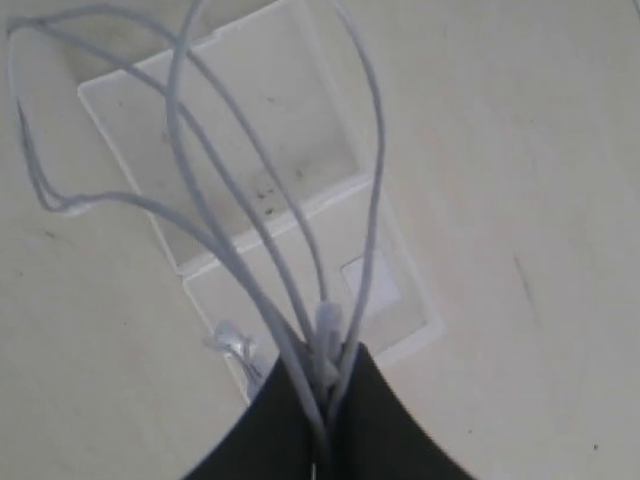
Give me the difference in range between point (606, 165) and the point at (254, 119), the first being farther. Roughly is fine. Answer: around 0.06 m
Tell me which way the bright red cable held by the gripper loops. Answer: The cable at the gripper isn't bright red; it is a pale grey or whitish colour.
What's the distance between the point at (254, 119) and point (268, 433)? Roughly is fine. Answer: around 0.22 m
What is the distance between the camera and point (271, 414)? Roughly is fine. Answer: around 0.09 m
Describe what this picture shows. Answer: A dark gripper at the bottom edge is at a bundle of pale looping cables, above a light surface with a translucent, two-part plastic container lying open on it.
Need the closer of point (268, 433) and point (277, 92) to the camera. Answer: point (268, 433)
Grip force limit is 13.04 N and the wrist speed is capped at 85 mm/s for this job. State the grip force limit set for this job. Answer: The grip force limit is 13.04 N.
